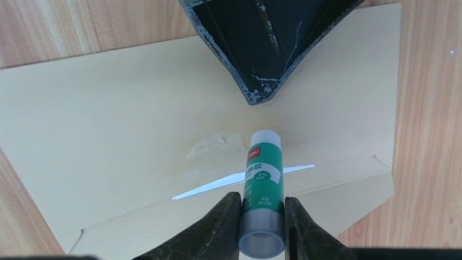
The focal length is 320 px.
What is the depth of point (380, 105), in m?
0.205
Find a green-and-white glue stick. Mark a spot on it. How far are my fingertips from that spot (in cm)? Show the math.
Where the fingertips would meet: pixel (262, 202), depth ≈ 14.9 cm
Green-and-white glue stick: pixel (261, 234), depth ≈ 12.6 cm
Forward = object depth − fingertip depth = 12.6 − 14.9 = -2.3 cm
Right of the fingertips ≈ 0.1 cm
Down from the fingertips ≈ 1.0 cm
Straight-line distance = √(forward² + right² + down²) = √((-2.3)² + 0.1² + 1.0²) = 2.5 cm
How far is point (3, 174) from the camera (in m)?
0.165
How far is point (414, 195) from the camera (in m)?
0.252
